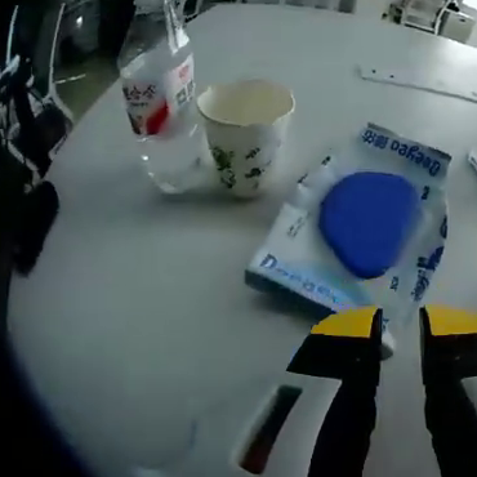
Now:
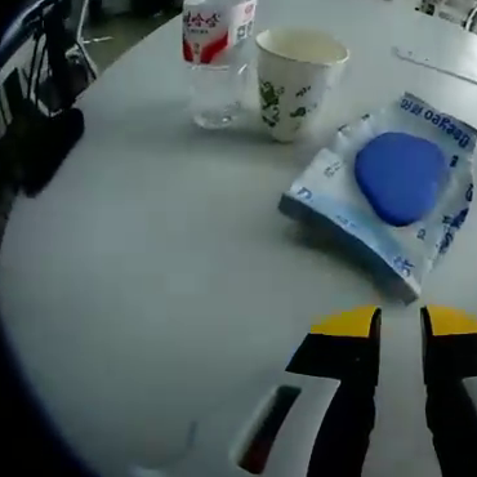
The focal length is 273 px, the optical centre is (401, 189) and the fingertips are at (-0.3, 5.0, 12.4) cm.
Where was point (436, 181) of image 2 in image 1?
[407, 219]
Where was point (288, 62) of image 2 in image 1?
[231, 127]
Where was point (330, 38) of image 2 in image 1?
[276, 88]
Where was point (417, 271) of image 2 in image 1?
[392, 325]
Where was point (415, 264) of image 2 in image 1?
[390, 318]
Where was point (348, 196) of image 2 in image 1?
[315, 254]
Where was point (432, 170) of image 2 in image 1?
[402, 208]
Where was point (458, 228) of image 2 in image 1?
[434, 270]
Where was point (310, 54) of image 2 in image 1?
[253, 115]
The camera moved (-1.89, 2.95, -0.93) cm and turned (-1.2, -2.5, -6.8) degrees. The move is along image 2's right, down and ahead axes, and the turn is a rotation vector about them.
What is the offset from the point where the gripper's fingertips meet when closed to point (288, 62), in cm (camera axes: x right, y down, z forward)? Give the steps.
Match in image 1: (231, 127)
Lens distortion: too large to triangulate
Depth by eye ≈ 15.3 cm
Right of the camera ≈ -7.4 cm
Down from the camera ≈ -8.3 cm
From the fingertips = (right, down, depth) − fingertips = (-7.4, -8.3, 15.3) − (-0.3, 5.0, 12.4) = (-7.1, -13.3, 2.9) cm
Between the fingers? no
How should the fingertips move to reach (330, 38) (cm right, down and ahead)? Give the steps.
Match in image 1: (276, 88)
Lens distortion: too large to triangulate
Depth by eye ≈ 19.1 cm
Right of the camera ≈ -5.7 cm
Down from the camera ≈ -12.2 cm
From the fingertips = (right, down, depth) − fingertips = (-5.7, -12.2, 19.1) − (-0.3, 5.0, 12.4) = (-5.4, -17.2, 6.7) cm
Between the fingers? no
